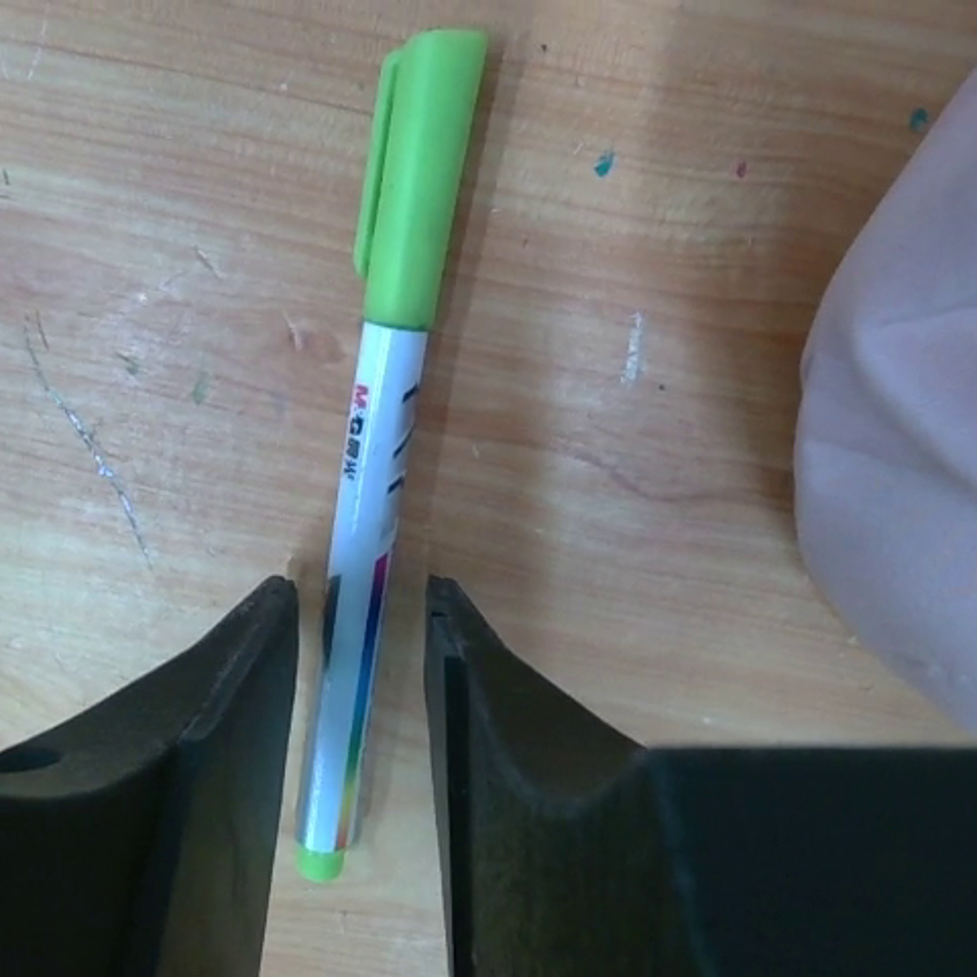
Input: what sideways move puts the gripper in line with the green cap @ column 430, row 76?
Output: right by 0.4 inches
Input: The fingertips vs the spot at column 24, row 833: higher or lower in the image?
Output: higher
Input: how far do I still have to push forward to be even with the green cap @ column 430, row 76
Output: 1.6 inches
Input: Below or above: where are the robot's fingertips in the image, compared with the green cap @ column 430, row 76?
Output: below
